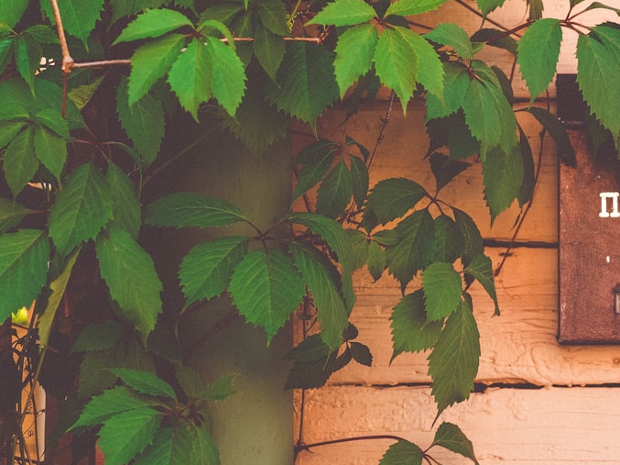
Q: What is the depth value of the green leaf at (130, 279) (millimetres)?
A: In camera coordinates, the green leaf at (130, 279) has a depth of 1423mm.
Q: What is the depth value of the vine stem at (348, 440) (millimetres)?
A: In camera coordinates, the vine stem at (348, 440) has a depth of 1760mm.
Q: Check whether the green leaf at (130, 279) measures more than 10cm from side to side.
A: No.
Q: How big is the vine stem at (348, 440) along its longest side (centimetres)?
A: The maximum extent of the vine stem at (348, 440) is roughly 16.8cm.
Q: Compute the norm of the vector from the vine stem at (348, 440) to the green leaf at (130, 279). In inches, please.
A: The Euclidean distance from the vine stem at (348, 440) to the green leaf at (130, 279) measures 18.8in.
